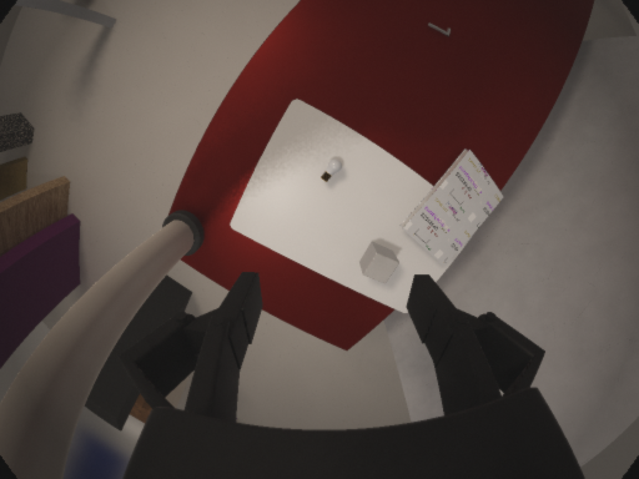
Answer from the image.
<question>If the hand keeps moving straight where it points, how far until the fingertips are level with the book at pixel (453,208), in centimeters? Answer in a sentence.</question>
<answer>The axial distance from the jaws to the book at pixel (453,208) is 28.0 cm.</answer>
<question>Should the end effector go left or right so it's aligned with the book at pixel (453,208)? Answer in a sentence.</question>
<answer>The side of the gripper that the book at pixel (453,208) is on is the right.</answer>
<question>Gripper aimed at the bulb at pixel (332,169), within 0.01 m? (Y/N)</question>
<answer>N</answer>
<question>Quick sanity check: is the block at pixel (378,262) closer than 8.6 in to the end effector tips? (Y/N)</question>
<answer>N</answer>
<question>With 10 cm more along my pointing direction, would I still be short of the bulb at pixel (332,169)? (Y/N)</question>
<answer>Y</answer>
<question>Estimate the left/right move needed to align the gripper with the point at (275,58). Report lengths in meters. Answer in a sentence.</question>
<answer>To be in line with the point at (275,58), the fingertips should slide 0.079 m to the left.</answer>
